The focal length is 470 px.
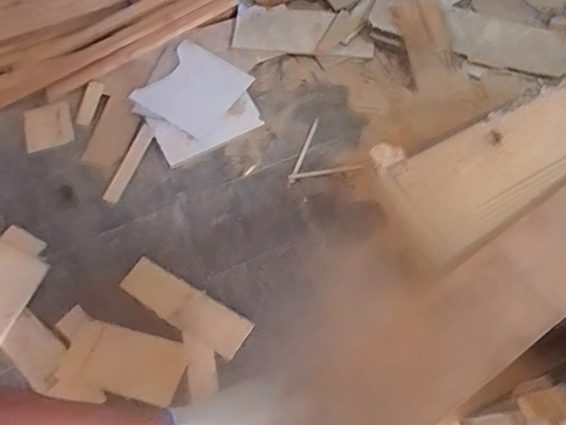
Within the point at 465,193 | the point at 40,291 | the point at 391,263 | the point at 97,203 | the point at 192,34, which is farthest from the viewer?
the point at 192,34

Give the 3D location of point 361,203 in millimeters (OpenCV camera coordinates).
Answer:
(272, -32, 1578)

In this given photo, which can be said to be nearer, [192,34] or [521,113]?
[521,113]

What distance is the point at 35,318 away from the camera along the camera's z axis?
1583 millimetres

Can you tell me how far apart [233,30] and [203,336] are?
1238 mm

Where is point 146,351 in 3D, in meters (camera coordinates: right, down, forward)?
(-0.395, 0.414, 1.464)

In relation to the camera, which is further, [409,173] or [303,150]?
[303,150]

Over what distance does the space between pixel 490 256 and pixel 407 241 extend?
886 millimetres

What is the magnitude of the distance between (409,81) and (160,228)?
1074mm

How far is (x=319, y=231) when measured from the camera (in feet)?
5.159

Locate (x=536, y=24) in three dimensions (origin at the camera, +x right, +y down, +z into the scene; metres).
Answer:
(1.027, -0.763, 1.777)

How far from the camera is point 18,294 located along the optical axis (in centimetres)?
162.6

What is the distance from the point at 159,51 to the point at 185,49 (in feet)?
0.325

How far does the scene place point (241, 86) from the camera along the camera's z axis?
6.107 feet

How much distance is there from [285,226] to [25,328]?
85.1 centimetres

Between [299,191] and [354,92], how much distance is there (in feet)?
1.581

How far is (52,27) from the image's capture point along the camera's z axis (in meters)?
2.124

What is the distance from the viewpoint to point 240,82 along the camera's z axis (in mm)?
1871

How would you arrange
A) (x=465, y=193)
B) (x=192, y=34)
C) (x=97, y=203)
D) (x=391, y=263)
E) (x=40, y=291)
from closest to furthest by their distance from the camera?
(x=465, y=193) → (x=391, y=263) → (x=40, y=291) → (x=97, y=203) → (x=192, y=34)

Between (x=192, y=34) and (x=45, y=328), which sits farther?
(x=192, y=34)

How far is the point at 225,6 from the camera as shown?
1.934m

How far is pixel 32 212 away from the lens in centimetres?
178.9

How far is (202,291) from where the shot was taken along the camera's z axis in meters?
1.559
